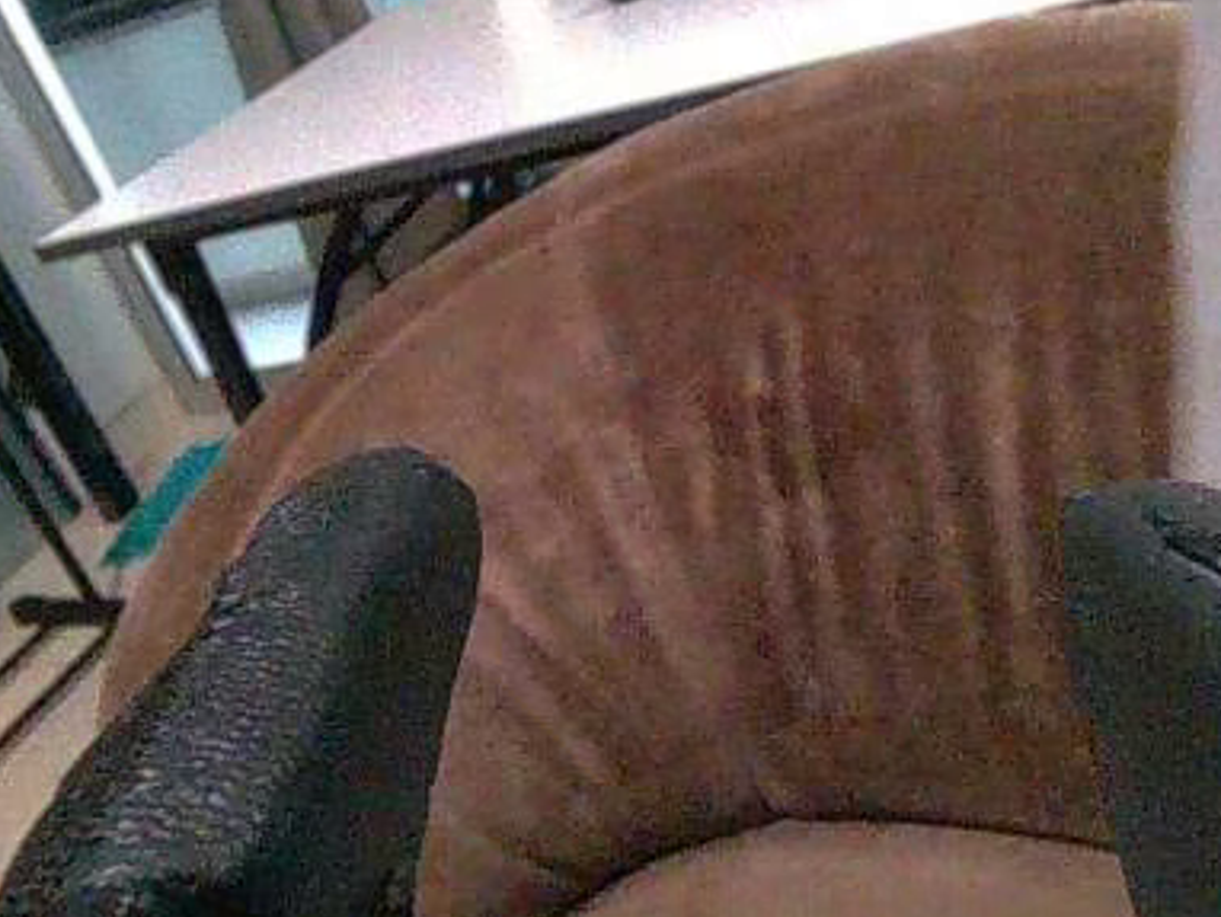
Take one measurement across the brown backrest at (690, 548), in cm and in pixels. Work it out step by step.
Physical size: about 37.1 cm
Opposite edges: (591, 160), (761, 822)
Apparent size = sqrt((761 - 591)^2 + (822 - 160)^2) = 683 px
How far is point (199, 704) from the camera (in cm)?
6.6
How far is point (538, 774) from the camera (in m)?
0.67
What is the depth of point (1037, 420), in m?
0.58
